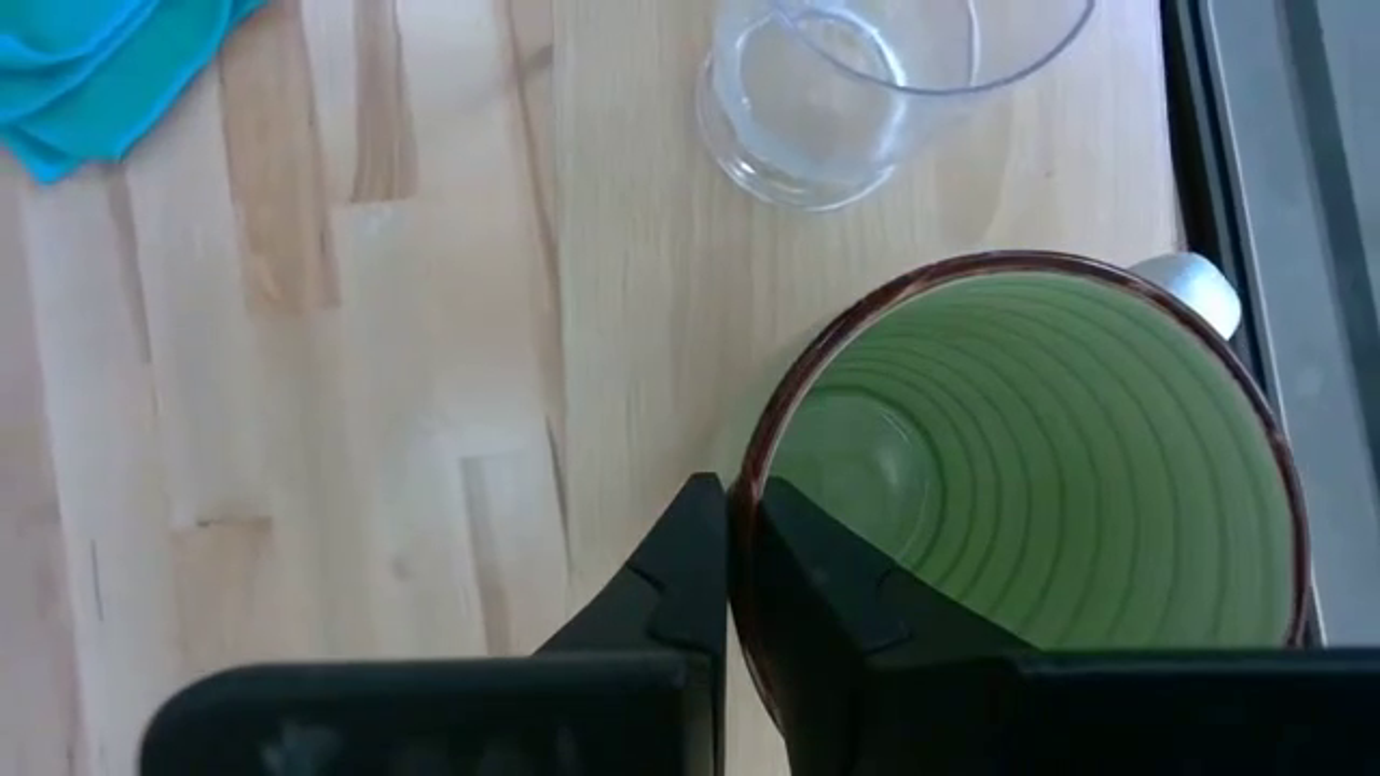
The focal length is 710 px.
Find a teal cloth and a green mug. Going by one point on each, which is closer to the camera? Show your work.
Teal cloth: pixel (98, 111), depth ≈ 31.8 cm
Green mug: pixel (1018, 421), depth ≈ 13.6 cm
Compare the depths: 13.6 < 31.8
Closer: green mug
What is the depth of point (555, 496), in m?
0.343
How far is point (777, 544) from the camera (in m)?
0.087
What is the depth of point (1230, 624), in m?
0.107
